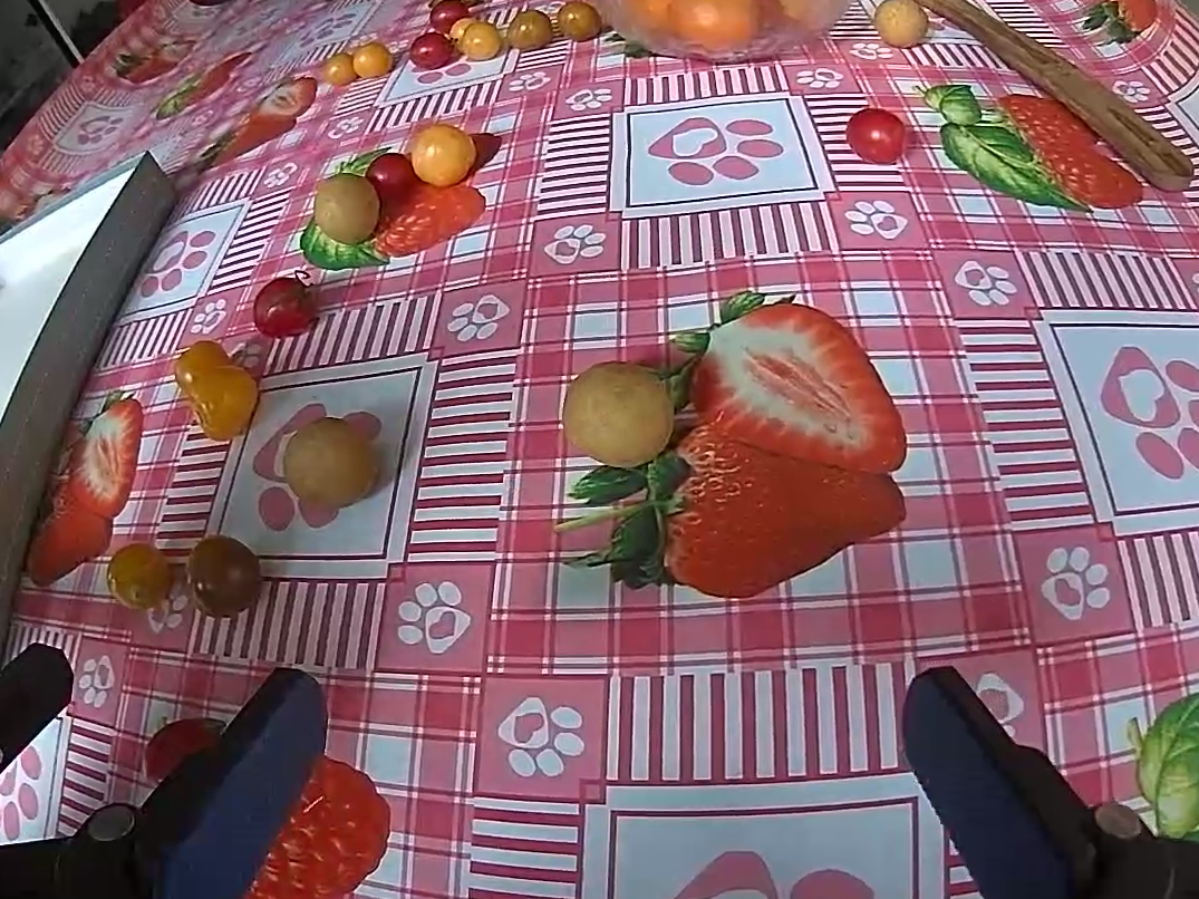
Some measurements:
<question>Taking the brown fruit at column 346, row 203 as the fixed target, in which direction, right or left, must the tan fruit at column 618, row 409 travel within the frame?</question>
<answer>left</answer>
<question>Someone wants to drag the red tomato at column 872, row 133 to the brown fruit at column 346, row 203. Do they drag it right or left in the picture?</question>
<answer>left</answer>
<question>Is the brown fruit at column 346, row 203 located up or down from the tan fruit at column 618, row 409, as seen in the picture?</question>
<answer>up</answer>
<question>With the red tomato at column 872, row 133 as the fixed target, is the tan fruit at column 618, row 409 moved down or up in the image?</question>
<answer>up</answer>
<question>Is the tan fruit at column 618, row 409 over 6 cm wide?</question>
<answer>No</answer>
